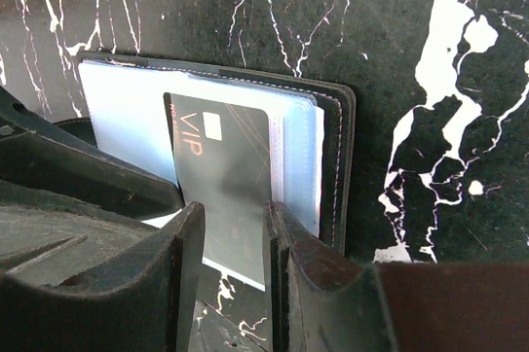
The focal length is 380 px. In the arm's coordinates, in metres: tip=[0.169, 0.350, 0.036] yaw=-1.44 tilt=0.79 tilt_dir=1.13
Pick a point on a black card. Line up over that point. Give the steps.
Black card: at (219, 140)
Where the gripper would land: (251, 196)
Gap right in the image ~ -0.016 m
Gap up in the image ~ 0.021 m
Image right, in the arm's axes = (cos(yaw), sin(yaw)) = (cos(-1.44), sin(-1.44)) = (0.130, -0.991)
Image up, in the arm's axes = (-sin(yaw), cos(yaw)) = (0.991, 0.130)
Move = gap right * image right + gap up * image up = -0.016 * (0.130, -0.991) + 0.021 * (0.991, 0.130) = (0.019, 0.019) m
Target = tip + move = (0.169, 0.350) + (0.019, 0.019) = (0.188, 0.369) m
Distance to move = sqrt(0.019**2 + 0.019**2) = 0.027 m
Lined up before moving (within 0.02 m)? 0.027 >= 0.02, so no
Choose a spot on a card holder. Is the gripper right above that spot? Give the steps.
Card holder: at (334, 98)
Where the gripper would land: (251, 196)
Gap right in the image ~ 0.029 m
Gap up in the image ~ 0.047 m
Image right, in the arm's axes = (cos(yaw), sin(yaw)) = (cos(-1.44), sin(-1.44)) = (0.130, -0.991)
Image up, in the arm's axes = (-sin(yaw), cos(yaw)) = (0.991, 0.130)
Move = gap right * image right + gap up * image up = 0.029 * (0.130, -0.991) + 0.047 * (0.991, 0.130) = (0.050, -0.023) m
Target = tip + move = (0.169, 0.350) + (0.050, -0.023) = (0.219, 0.327) m
Distance to move = sqrt(0.050**2 + (-0.023)**2) = 0.055 m
Lined up (within 0.02 m)? 0.055 >= 0.02, so no
